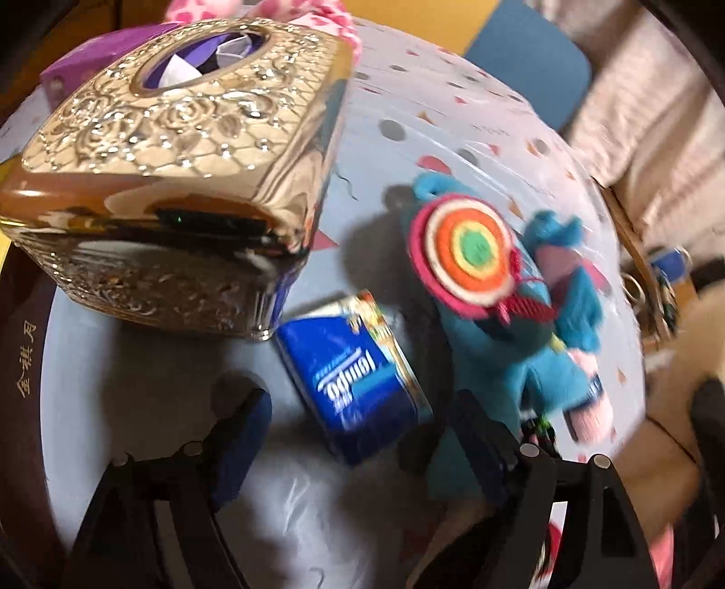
- estimated depth of the rainbow lollipop located at (466, 254): 12.9 centimetres
- estimated depth of the blue plush located at (562, 320): 15.2 centimetres
- estimated depth of the blue tissue pack located at (358, 381): 12.8 centimetres
- estimated depth of point (406, 458): 15.0 centimetres
- estimated depth of point (417, 367): 17.2 centimetres
- estimated depth of point (272, 383): 13.8 centimetres
- farther one between point (125, 273) and point (267, 482): point (267, 482)
